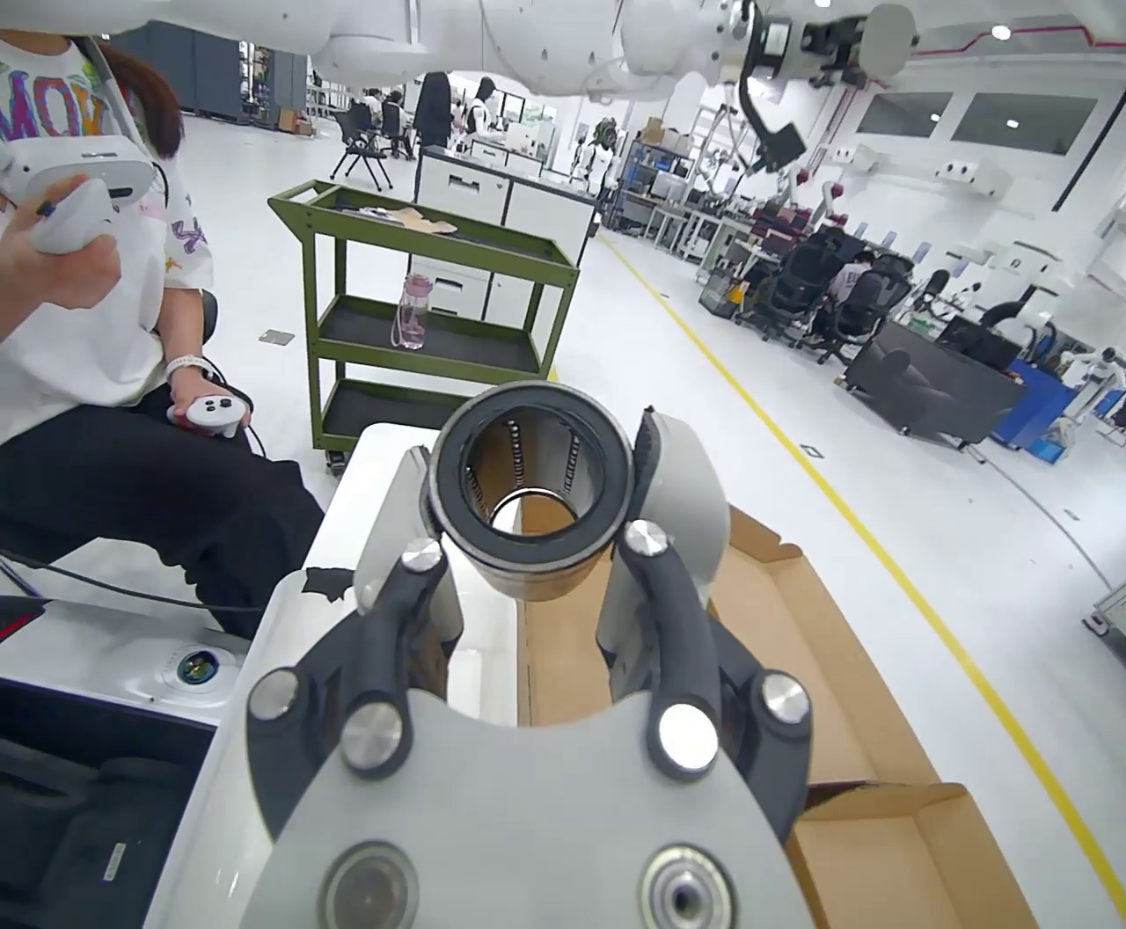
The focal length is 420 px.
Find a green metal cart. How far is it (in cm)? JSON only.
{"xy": [354, 327], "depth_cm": 122.9}
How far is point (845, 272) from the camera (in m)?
3.540
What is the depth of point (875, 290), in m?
3.401
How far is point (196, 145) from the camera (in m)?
3.774
